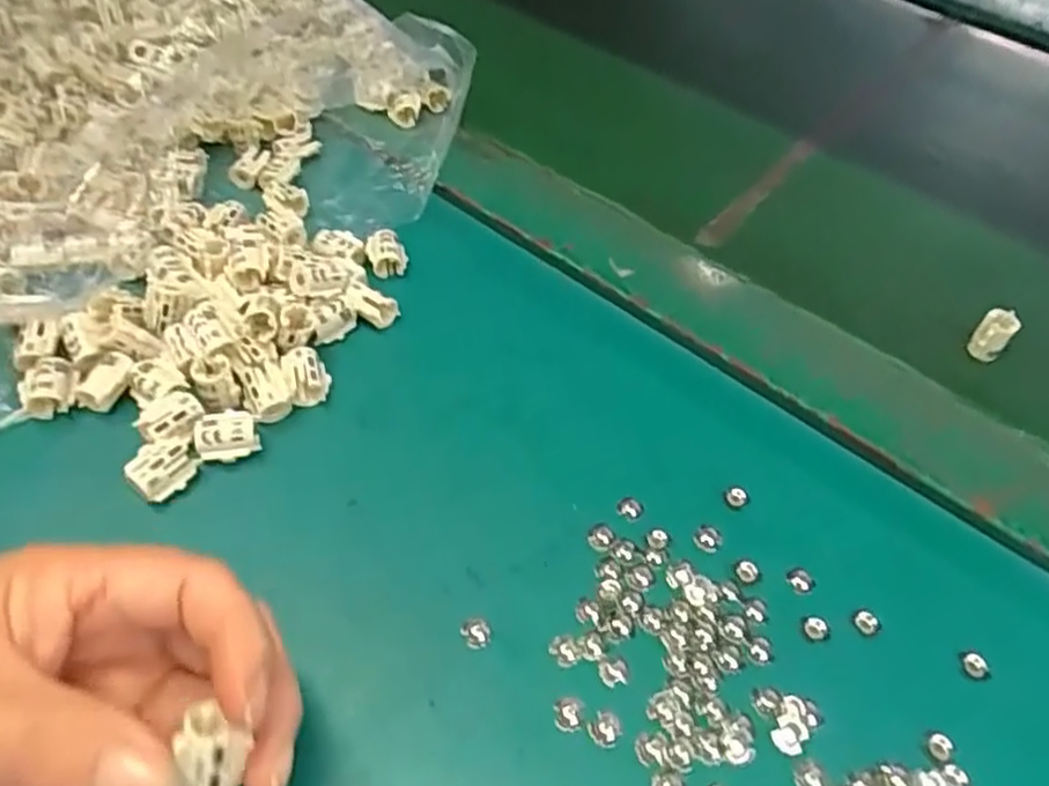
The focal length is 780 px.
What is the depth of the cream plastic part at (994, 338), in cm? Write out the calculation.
Endpoints: (1012, 309), (973, 358)
Real size ≈ 2.9 cm
Size in the image = √((1012 - 973)² + (358 - 309)²) = 63 px
Depth = focal length · real size / size in the image = 780 · 2.9 / 63 = 35.9 cm
